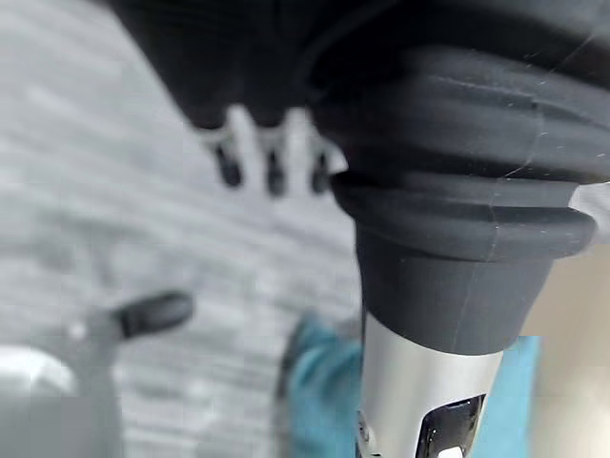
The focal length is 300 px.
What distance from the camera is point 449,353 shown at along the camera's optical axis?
83 millimetres

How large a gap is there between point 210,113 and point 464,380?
0.416 ft

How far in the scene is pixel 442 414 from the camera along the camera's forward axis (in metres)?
0.090

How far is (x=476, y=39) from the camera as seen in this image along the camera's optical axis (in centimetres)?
5.1

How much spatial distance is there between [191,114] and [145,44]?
0.087 feet

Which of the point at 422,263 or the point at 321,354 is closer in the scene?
the point at 422,263

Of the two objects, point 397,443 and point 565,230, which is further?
point 397,443

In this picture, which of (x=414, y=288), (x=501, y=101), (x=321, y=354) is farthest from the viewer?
(x=321, y=354)

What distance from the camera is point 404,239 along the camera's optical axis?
7.1 centimetres

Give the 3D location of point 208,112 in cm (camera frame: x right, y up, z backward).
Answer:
(-4.0, 5.2, -11.6)

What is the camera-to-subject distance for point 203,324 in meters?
0.591

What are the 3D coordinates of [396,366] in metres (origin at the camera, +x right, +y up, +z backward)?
(0.026, -0.037, -0.091)

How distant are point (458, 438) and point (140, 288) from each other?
0.583 meters

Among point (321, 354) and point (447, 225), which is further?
point (321, 354)

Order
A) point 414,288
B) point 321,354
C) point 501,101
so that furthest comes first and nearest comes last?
point 321,354
point 414,288
point 501,101

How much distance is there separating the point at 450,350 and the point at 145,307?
1.944 feet

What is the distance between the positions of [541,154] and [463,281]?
32 millimetres

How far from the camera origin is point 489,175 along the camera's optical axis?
0.063m

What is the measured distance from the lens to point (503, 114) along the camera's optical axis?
5.6 centimetres

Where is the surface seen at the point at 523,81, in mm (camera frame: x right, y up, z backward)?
(40, 31, -56)

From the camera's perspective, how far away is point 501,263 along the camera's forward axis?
2.80 inches

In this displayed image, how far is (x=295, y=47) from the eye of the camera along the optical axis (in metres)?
0.068

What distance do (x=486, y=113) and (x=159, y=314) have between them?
620 millimetres
